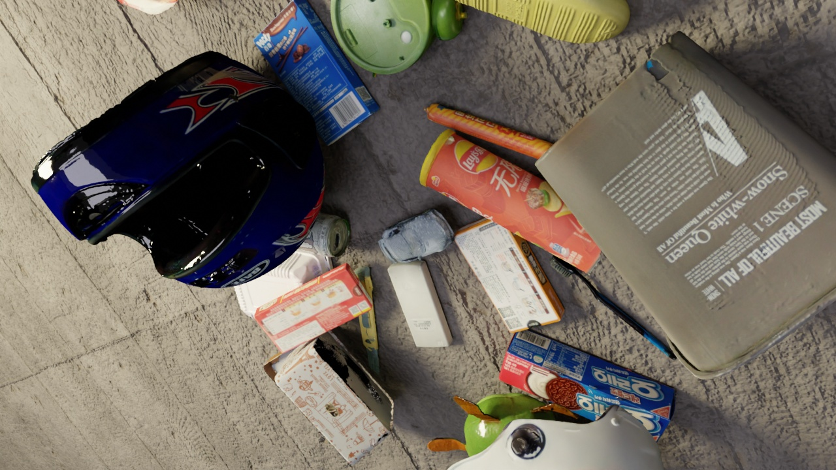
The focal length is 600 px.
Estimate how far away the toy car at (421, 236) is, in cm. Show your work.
Edges: (382, 253), (450, 224)
True span across the line of sight ~ 9.3 cm
Span in pixels = sqrt((450 - 382)**2 + (253 - 224)**2) = 74 px
Depth = focal length * true span / span in pixels = 600 * 9.3 / 74 = 75.4 cm
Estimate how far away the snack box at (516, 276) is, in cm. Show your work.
Edges: (480, 220), (542, 324)
True span across the line of sight ~ 15.1 cm
Span in pixels = sqrt((542 - 480)**2 + (324 - 220)**2) = 121 px
Depth = focal length * true span / span in pixels = 600 * 15.1 / 121 = 74.9 cm
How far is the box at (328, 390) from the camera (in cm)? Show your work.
Edges: (294, 349), (379, 442)
True span across the line of sight ~ 20.1 cm
Span in pixels = sqrt((379 - 294)**2 + (442 - 349)**2) = 126 px
Depth = focal length * true span / span in pixels = 600 * 20.1 / 126 = 95.7 cm
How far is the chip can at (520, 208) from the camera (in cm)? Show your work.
Edges: (425, 156), (600, 249)
True span across the line of sight ~ 22.1 cm
Span in pixels = sqrt((600 - 425)**2 + (249 - 156)**2) = 198 px
Depth = focal length * true span / span in pixels = 600 * 22.1 / 198 = 67.0 cm
